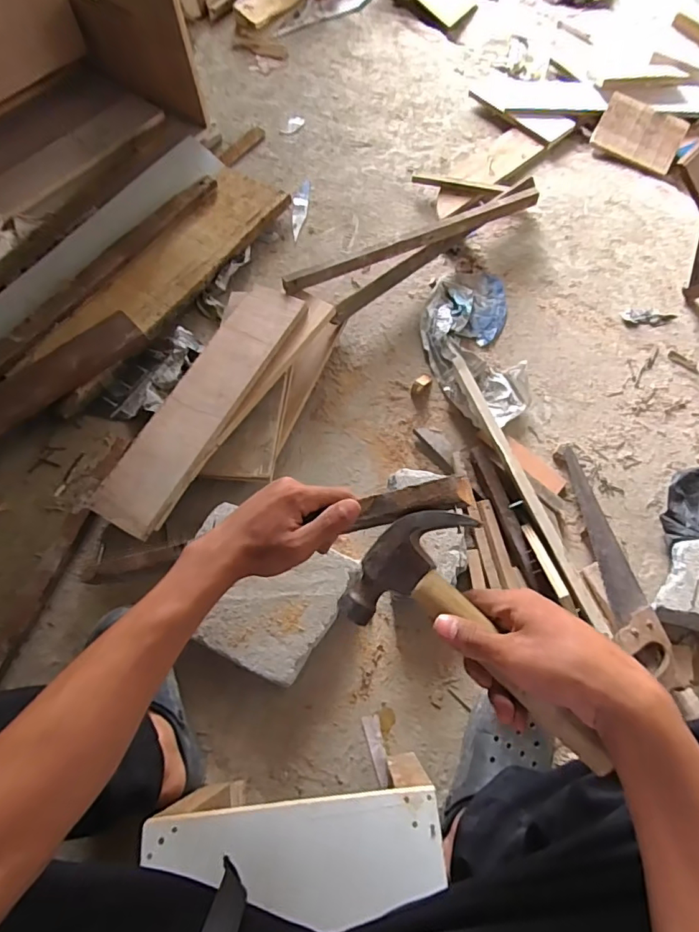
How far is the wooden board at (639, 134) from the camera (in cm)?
123.9
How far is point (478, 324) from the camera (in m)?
0.955
